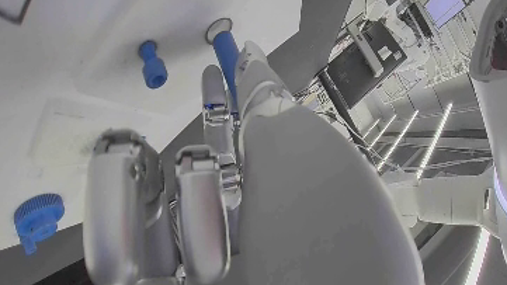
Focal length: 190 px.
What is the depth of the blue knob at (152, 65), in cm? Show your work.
True size ≈ 2.4 cm
Edges: (147, 40), (158, 87)
Size in the image = sqrt((158 - 147)^2 + (87 - 40)^2) = 48 px
Distance = focal length * true size / size in the image = 190 * 2.4 / 48 = 9.5 cm
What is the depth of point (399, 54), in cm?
120.6
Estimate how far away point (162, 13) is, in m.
0.08
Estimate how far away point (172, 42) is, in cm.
10.3
